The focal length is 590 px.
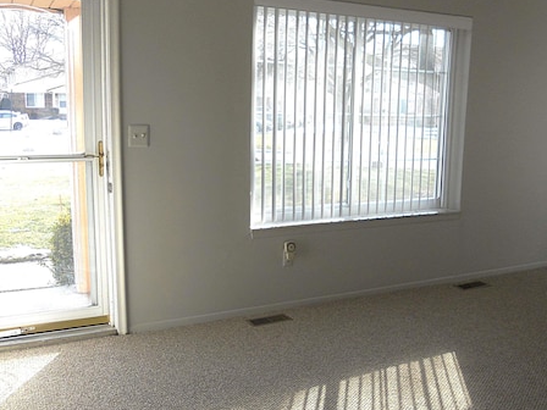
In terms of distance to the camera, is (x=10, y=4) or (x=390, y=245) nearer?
(x=10, y=4)

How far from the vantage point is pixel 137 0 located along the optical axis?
3294mm

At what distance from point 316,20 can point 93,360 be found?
248 cm

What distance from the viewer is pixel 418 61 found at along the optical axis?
427 centimetres

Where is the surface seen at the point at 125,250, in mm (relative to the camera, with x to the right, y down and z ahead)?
(-867, 268, 3486)

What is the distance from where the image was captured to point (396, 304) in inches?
162

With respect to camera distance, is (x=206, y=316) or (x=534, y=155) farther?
(x=534, y=155)

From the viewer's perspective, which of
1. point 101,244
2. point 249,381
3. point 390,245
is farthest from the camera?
point 390,245

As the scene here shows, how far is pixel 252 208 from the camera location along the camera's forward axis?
389 centimetres

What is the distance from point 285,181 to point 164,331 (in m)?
1.23

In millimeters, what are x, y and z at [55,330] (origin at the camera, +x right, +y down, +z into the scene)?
(-1276, 734, 3514)

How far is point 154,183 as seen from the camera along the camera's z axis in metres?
3.50

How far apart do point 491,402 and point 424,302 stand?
144cm

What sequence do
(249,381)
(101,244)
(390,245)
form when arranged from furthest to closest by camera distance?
(390,245), (101,244), (249,381)

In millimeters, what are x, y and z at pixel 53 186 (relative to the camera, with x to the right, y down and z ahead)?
(-1263, -109, 3432)

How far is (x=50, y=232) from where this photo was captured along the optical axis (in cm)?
347

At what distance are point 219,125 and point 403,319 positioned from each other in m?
1.74

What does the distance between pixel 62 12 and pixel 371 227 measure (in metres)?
2.43

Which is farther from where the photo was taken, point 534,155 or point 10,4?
point 534,155

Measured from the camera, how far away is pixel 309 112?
12.9ft

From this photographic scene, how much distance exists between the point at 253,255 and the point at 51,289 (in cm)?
123

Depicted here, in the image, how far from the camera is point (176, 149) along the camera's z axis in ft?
11.6

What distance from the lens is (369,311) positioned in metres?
3.97
